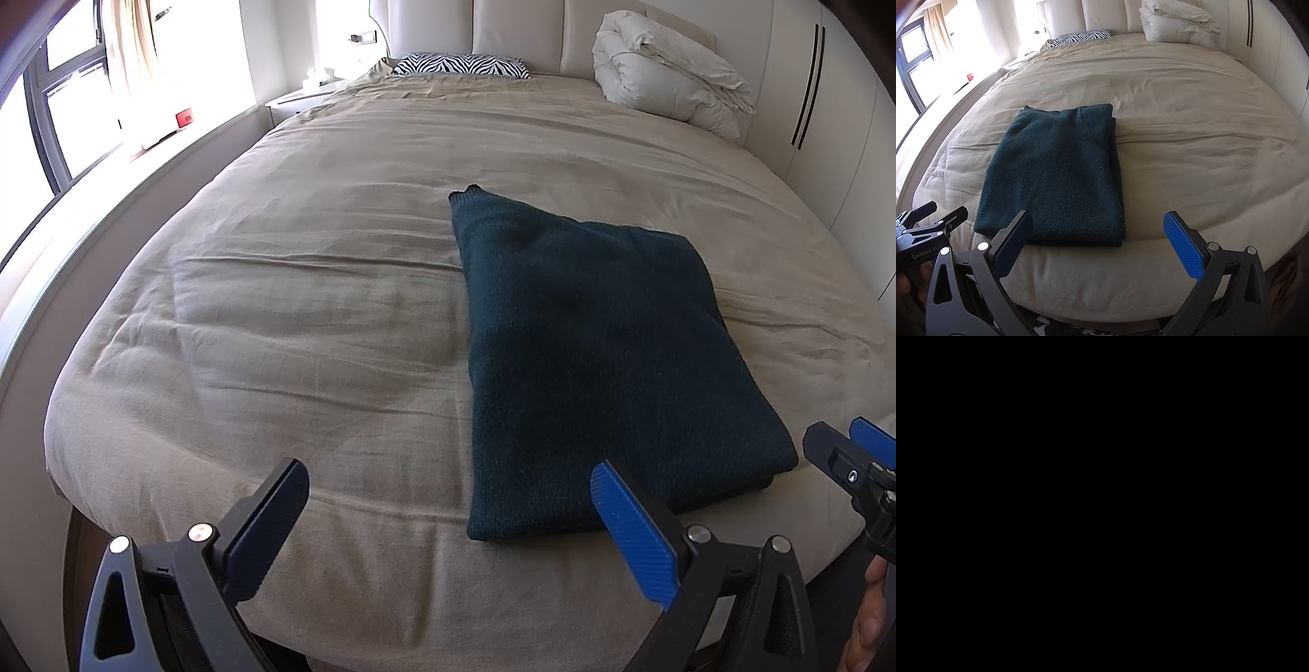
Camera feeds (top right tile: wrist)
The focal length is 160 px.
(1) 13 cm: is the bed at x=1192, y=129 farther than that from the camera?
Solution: yes
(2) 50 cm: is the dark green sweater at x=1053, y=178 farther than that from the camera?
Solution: no
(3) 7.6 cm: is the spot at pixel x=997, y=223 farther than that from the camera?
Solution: yes
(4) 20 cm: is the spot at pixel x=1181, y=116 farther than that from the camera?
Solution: yes
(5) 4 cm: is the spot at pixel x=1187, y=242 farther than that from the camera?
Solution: yes
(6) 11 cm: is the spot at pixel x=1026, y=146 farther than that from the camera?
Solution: yes
